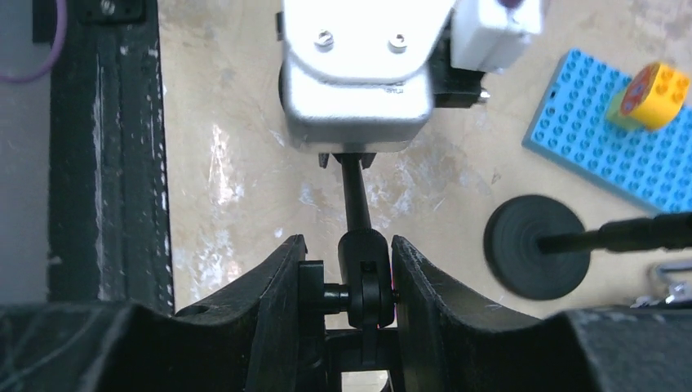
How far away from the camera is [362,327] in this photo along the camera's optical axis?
5.16 inches

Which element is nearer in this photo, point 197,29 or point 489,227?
point 489,227

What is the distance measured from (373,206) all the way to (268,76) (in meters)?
0.186

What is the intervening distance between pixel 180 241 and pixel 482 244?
310 millimetres

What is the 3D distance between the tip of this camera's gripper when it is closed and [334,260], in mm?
217

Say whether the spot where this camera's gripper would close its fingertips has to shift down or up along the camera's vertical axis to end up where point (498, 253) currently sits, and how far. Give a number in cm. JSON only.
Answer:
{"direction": "down", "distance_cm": 2.7}

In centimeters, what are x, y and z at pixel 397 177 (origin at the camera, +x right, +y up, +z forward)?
(4.8, 2.5, 38.1)

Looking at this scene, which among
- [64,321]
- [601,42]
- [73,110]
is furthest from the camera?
[601,42]

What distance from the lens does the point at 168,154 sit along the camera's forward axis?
371mm

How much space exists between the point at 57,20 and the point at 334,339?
18.46 inches

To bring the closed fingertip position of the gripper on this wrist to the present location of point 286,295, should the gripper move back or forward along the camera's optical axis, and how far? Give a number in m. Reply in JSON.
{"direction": "back", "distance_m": 0.056}

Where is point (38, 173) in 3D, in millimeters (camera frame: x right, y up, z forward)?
(-316, 28, 352)

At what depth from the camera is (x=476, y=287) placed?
0.363 meters

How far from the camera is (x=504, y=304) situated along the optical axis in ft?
1.187

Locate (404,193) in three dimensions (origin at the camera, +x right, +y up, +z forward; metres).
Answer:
(0.055, 0.008, 0.378)

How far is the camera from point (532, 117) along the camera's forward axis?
403 mm

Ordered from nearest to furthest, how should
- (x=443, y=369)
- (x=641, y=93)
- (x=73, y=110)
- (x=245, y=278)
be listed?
(x=443, y=369) → (x=245, y=278) → (x=641, y=93) → (x=73, y=110)

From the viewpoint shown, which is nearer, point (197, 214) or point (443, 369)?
point (443, 369)

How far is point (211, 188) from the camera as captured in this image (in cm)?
36.7

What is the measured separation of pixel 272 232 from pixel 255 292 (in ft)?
0.929

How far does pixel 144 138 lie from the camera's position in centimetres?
37.0

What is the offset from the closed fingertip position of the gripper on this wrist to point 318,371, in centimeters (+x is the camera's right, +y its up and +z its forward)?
(-1.0, -3.6, -1.9)

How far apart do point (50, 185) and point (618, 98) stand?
59.9 cm

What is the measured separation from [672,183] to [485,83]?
0.737ft

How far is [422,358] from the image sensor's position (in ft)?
0.273

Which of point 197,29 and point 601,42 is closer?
point 197,29

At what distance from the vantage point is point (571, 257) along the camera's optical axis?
357 mm
